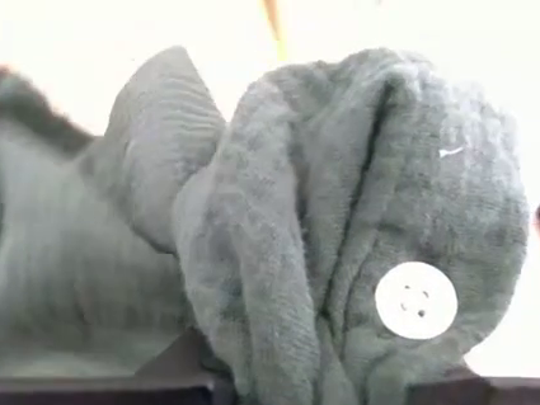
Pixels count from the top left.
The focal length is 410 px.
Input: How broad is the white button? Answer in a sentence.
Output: The white button is roughly 1.4 cm across.
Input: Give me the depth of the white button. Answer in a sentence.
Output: The depth at the white button is 6.8 cm.
